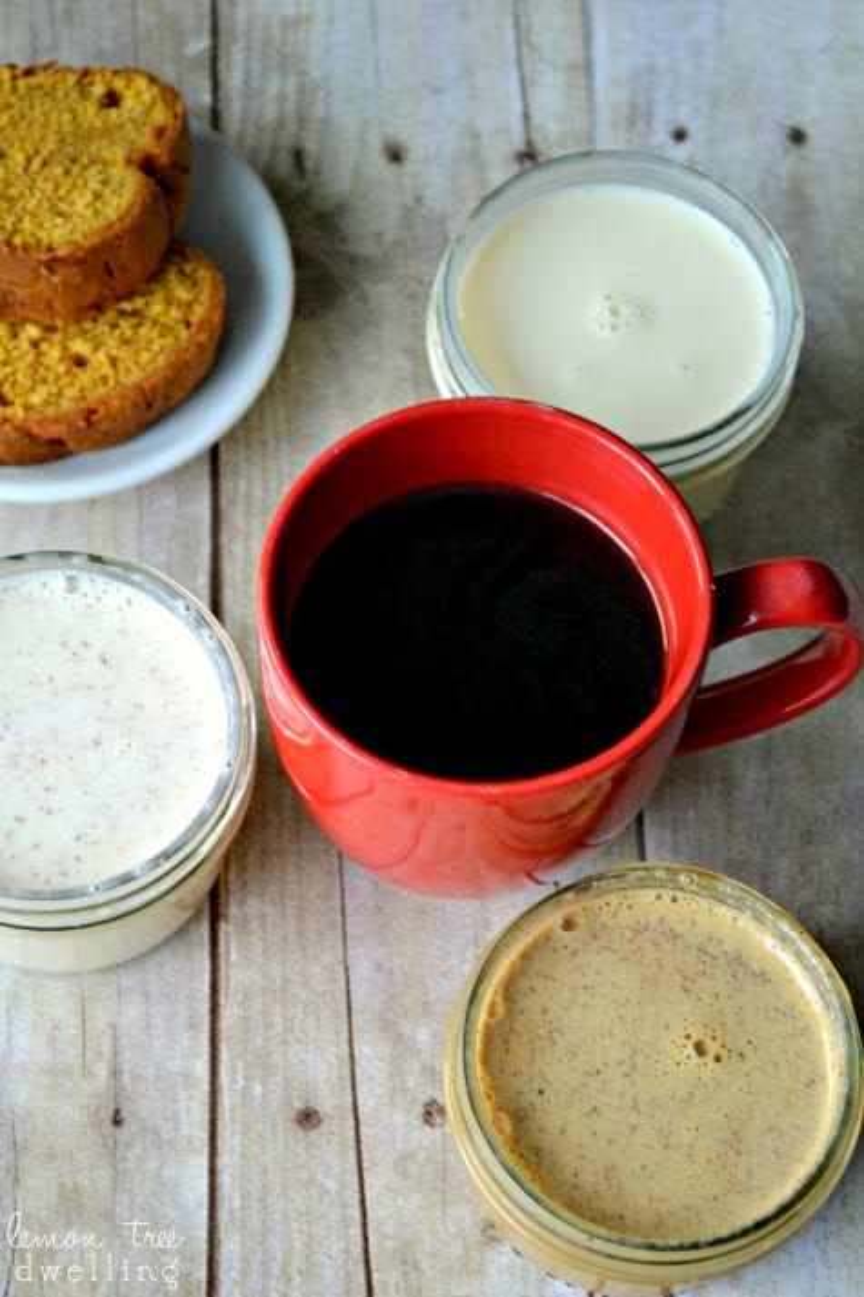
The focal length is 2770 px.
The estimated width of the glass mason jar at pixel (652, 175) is 84 mm.
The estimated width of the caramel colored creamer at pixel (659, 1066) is 78 mm.
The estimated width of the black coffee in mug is 78 mm.
